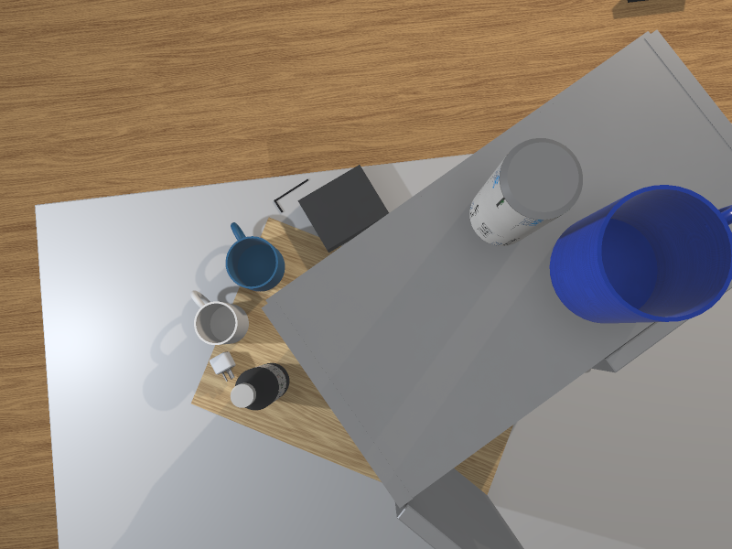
| the bottle at (x=260, y=386) depth value | 33.6 inches |
| the point at (x=478, y=67) vs the box at (x=343, y=208) closest | The box at (x=343, y=208) |
| the point at (x=656, y=121) z distance from camera | 21.0 inches |
| the mug at (x=645, y=258) camera distance | 20.4 inches |
| more remote of the point at (x=232, y=254) and the point at (x=43, y=547) | The point at (x=43, y=547) |
